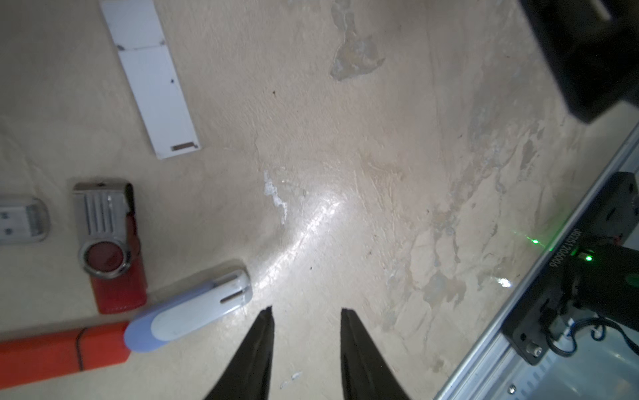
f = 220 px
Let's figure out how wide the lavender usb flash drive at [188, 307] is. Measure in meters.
0.019 m
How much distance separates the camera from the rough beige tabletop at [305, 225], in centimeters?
12.9 cm
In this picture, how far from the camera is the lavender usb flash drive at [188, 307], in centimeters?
11.0 cm
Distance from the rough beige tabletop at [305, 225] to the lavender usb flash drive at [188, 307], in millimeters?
70 mm
